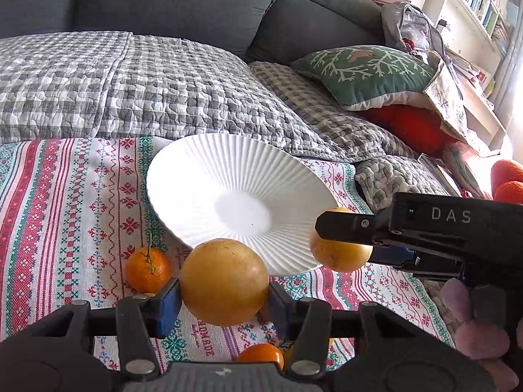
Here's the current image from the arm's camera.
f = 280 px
(1) If we keep only the pixel columns to the left of the tangerine at pixel column 148, row 269's center, is the small orange fruit at pixel column 261, row 353's center kept?
Solution: no
(2) Where, right or left, would the patterned cloth at pixel column 25, row 227 be in a left-right mirrored copy of the picture?
Solution: right
